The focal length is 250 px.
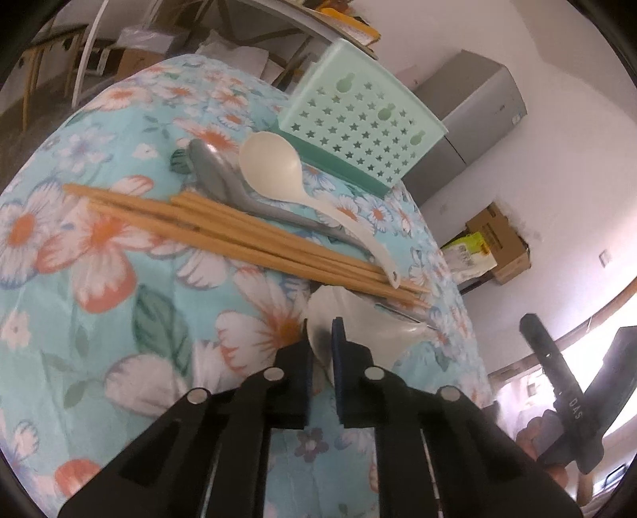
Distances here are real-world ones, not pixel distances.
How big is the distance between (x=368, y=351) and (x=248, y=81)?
1.432 feet

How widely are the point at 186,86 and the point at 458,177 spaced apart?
234.8 cm

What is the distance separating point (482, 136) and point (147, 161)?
2.259m

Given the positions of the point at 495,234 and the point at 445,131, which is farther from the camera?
the point at 495,234

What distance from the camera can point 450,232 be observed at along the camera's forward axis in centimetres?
193.0

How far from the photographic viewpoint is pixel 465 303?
1601 mm

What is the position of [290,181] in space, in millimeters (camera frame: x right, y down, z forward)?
(-23, -72, 192)

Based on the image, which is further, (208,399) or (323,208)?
(323,208)

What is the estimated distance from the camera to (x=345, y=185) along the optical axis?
0.840 ft

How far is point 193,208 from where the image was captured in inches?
4.58

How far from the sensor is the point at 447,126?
1.439m

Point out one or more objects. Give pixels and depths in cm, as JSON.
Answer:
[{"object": "wooden chopsticks", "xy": [239, 231], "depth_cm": 12.9}, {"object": "metal spoon", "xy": [215, 175], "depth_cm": 14.0}, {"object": "rice paddle", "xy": [358, 323], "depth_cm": 14.7}, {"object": "flowered tablecloth", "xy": [120, 255], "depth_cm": 8.0}, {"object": "white ladle", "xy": [279, 171], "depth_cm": 18.5}, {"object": "mint green utensil holder", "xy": [358, 136], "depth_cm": 24.8}]

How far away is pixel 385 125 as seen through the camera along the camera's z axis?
24.0cm

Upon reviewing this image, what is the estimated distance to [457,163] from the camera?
5.719 feet

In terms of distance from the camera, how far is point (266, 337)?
10.6 cm

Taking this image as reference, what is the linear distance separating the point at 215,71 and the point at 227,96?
10.7 centimetres

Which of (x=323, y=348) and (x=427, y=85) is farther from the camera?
(x=427, y=85)

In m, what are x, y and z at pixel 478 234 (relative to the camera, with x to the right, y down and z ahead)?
(1.025, -0.215, 1.321)
